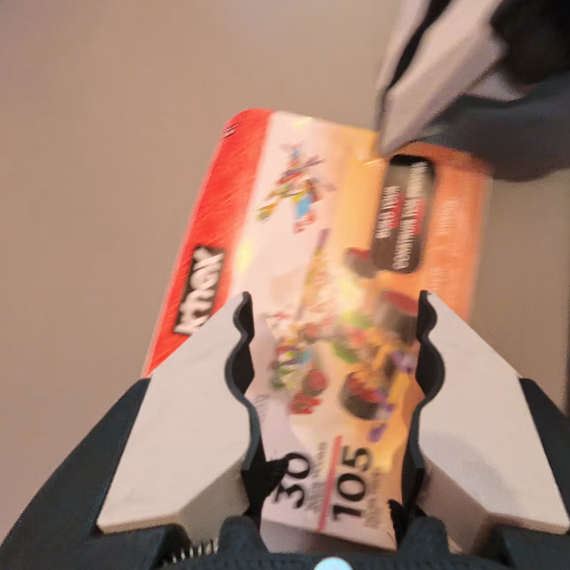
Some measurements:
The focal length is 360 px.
(1) ok so point column 389, row 425 and the booklet at column 325, row 228, which one is further away from the camera in this shot
Answer in a sentence.
Solution: Of the two, point column 389, row 425 and the booklet at column 325, row 228, the farther is the booklet at column 325, row 228.
(2) What's the as-the-crow-flies distance from point column 22, row 466 to the booklet at column 325, row 228? Answer in a sentence.
Solution: The distance separating point column 22, row 466 and the booklet at column 325, row 228 is roughly 18.0 centimetres.
(3) What's the range from the camera to point column 83, row 6? Answer in a sentence.
Solution: From where the picture was taken, point column 83, row 6 is about 25.2 centimetres away.
